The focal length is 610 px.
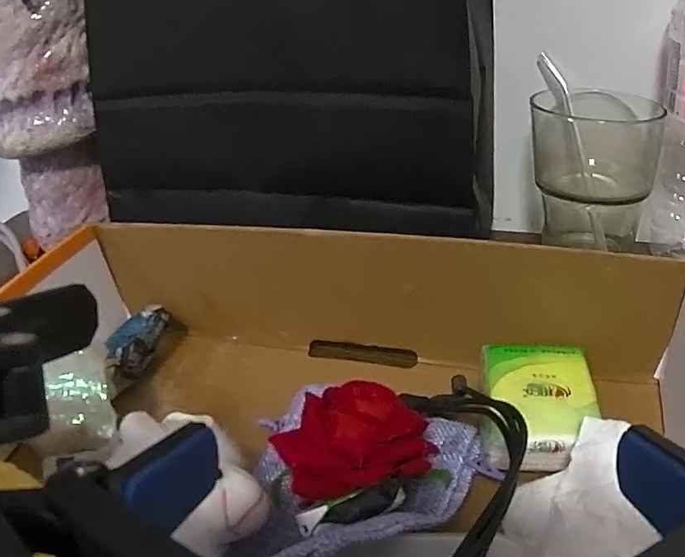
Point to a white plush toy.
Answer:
(221, 501)

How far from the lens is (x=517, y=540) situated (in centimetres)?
17.6

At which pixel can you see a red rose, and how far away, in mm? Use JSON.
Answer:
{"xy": [354, 437], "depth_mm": 213}

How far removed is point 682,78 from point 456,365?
0.22 m

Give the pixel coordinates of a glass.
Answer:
(593, 169)

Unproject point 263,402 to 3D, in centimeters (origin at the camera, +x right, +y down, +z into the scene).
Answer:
(-4.1, 6.3, 30.6)

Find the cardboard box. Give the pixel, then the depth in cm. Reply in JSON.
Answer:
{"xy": [398, 281], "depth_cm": 30.0}

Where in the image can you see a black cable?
(514, 460)

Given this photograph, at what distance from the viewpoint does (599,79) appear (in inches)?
14.96

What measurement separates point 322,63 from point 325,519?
0.24 m

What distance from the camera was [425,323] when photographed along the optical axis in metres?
0.31

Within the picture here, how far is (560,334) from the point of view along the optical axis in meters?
0.28

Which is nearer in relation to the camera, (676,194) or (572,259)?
(572,259)

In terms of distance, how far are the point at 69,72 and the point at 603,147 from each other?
1.219ft

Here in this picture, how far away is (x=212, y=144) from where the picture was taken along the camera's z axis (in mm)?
374

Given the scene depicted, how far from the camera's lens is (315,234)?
30.3 centimetres

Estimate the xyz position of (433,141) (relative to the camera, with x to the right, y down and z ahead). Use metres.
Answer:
(0.047, -0.073, 0.318)

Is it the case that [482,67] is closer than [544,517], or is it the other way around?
[544,517]

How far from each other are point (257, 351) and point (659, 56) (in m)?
0.32

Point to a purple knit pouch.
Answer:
(335, 523)

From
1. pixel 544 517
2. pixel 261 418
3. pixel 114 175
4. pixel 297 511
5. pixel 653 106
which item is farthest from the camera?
pixel 114 175

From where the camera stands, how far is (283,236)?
31.1cm

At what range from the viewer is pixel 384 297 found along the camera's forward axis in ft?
1.01
